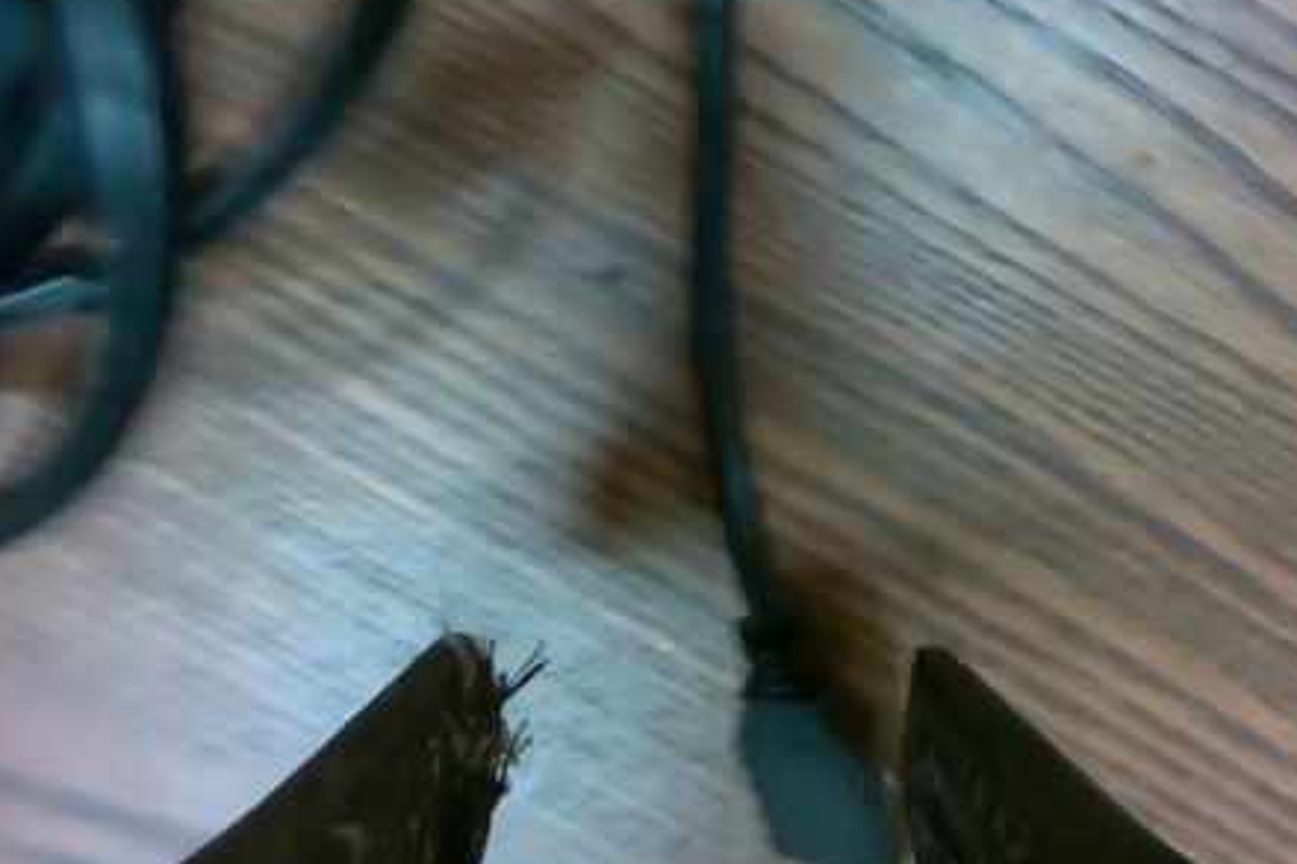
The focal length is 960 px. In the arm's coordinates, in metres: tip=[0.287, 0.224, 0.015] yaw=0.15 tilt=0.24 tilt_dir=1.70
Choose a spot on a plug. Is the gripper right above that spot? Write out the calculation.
Plug: at (809, 774)
Where the gripper would land: (712, 587)
Offset right in the picture ≈ 0.013 m
Offset up in the picture ≈ -0.023 m
Picture right, in the arm's axes = (cos(yaw), sin(yaw)) = (cos(0.15), sin(0.15)) = (0.989, 0.149)
Picture up, in the arm's axes = (-sin(yaw), cos(yaw)) = (-0.149, 0.989)
Move = offset right × picture right + offset up × picture up = 0.013 × (0.989, 0.149) + (-0.023) × (-0.149, 0.989) = (0.016, -0.021) m
Target = tip + move = (0.287, 0.224) + (0.016, -0.021) = (0.303, 0.203) m
Distance to move = √(0.016² + (-0.021)²) = 0.026 m
Lined up (within 0.02 m)? 0.026 ≥ 0.02, so no
